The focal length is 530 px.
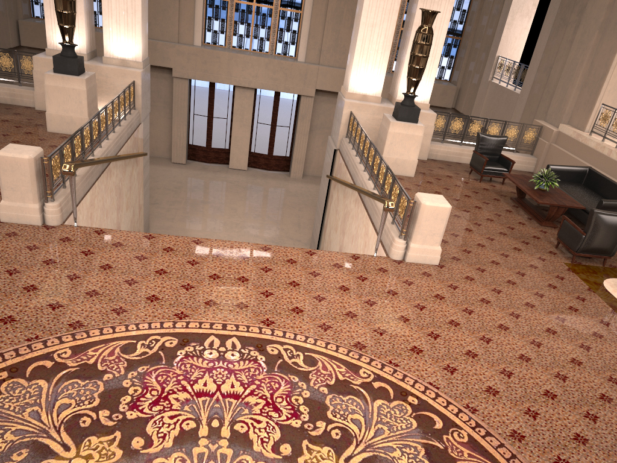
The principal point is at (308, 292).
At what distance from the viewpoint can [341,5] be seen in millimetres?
15932

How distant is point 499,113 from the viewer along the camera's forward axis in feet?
48.5

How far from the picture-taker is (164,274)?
5.67m

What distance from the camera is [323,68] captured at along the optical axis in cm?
1649

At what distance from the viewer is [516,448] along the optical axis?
419cm

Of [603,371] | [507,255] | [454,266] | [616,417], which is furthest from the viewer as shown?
[507,255]

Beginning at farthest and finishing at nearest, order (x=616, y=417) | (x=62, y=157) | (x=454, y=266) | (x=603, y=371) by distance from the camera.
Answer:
(x=454, y=266), (x=62, y=157), (x=603, y=371), (x=616, y=417)

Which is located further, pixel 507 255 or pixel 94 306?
pixel 507 255

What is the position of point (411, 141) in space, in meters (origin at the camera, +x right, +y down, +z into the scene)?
(1.91, -2.78, 9.81)

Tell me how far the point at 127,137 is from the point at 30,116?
201 centimetres

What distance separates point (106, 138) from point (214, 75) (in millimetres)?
8951

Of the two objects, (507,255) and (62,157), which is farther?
(507,255)

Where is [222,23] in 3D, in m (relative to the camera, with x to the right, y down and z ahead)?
(-2.69, -8.37, 16.51)

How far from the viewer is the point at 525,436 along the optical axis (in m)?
4.33

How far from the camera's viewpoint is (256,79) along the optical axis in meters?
16.5

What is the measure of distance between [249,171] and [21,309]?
557 inches

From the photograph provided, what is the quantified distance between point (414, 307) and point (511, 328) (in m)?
1.06

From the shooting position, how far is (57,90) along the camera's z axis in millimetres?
8862

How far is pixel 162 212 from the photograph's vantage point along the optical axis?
1424cm

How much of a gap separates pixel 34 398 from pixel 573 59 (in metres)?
12.0

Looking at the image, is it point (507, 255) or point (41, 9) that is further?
point (41, 9)

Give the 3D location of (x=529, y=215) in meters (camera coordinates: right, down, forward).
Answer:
(3.83, -1.34, 9.22)

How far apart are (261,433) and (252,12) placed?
52.1 ft
